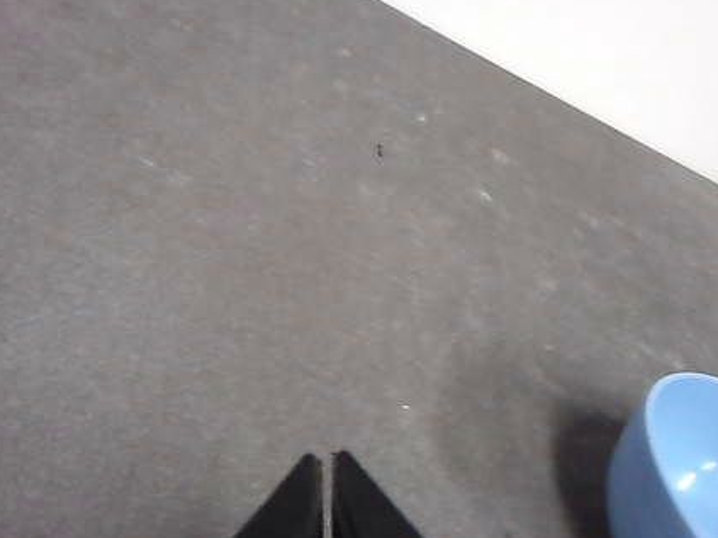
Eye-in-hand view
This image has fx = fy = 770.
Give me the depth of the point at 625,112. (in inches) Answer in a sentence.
In this image, the depth of the point at 625,112 is roughly 29 inches.
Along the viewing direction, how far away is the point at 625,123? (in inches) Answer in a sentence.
The distance from the camera to the point at 625,123 is 29 inches.
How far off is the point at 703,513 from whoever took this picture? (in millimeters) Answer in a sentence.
Along the camera's viewing axis, the point at 703,513 is 335 millimeters out.
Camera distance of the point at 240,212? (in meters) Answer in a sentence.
The point at 240,212 lies at roughly 0.36 meters from the camera.
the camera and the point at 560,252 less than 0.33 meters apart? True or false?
false
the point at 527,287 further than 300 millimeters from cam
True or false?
true
